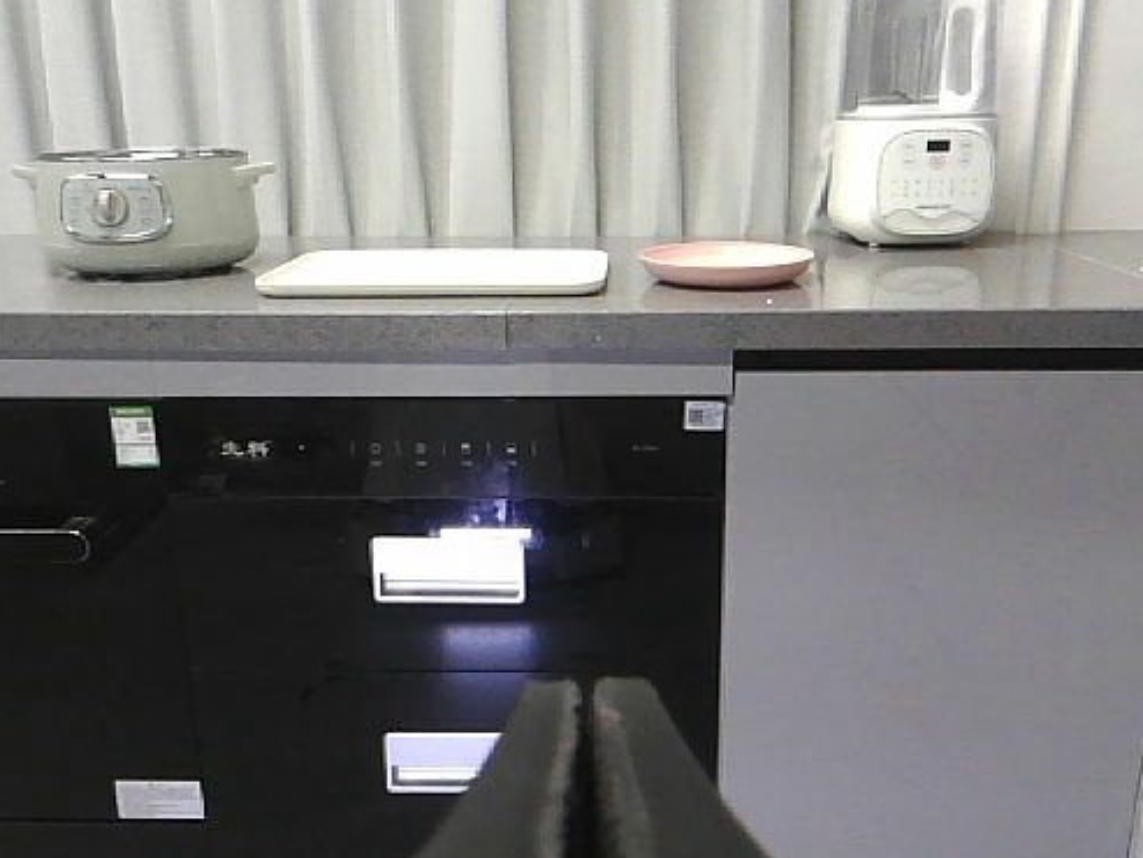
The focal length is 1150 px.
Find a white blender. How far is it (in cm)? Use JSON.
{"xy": [916, 121], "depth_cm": 146.8}
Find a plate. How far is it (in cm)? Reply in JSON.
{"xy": [736, 265], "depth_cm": 121.5}
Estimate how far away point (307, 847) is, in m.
1.363
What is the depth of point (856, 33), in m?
1.599
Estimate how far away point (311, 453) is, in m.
1.197
